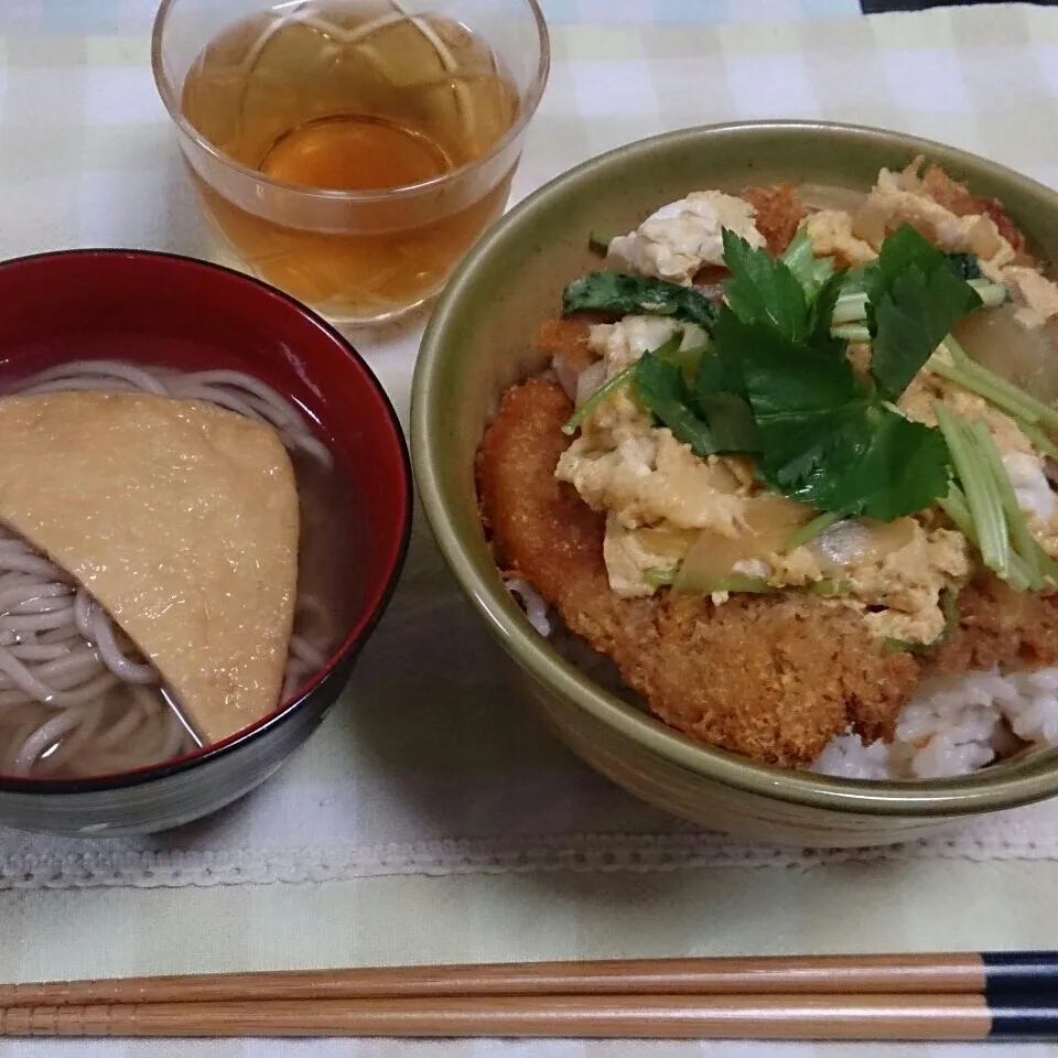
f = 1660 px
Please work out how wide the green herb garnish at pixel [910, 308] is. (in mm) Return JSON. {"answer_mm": 25}
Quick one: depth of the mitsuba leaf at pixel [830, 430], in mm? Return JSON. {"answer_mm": 369}
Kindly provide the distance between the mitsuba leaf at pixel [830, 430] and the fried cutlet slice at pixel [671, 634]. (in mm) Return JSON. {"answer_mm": 58}
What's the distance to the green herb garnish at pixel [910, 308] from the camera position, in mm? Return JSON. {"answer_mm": 373}
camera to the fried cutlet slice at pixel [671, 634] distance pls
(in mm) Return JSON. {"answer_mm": 366}
